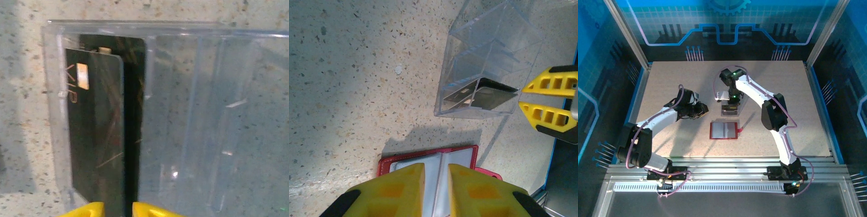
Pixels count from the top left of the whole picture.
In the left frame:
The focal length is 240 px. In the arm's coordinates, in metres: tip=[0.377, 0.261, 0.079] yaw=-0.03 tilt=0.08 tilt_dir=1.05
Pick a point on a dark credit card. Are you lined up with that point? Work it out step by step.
Dark credit card: at (96, 133)
Spot straight below the gripper: (116, 186)
Offset right in the image ≈ -0.009 m
Offset up in the image ≈ 0.021 m
Image right, in the arm's axes = (cos(yaw), sin(yaw)) = (cos(-0.03), sin(-0.03)) = (1.000, -0.030)
Image up, in the arm's axes = (-sin(yaw), cos(yaw)) = (0.030, 1.000)
Move = offset right × image right + offset up × image up = -0.009 × (1.000, -0.030) + 0.021 × (0.030, 1.000) = (-0.008, 0.021) m
New position = tip + move = (0.377, 0.261) + (-0.008, 0.021) = (0.369, 0.282) m
Length of the move = √((-0.008)² + 0.021²) = 0.022 m
Lined up (within 0.02 m)? 0.022 ≥ 0.02, so no
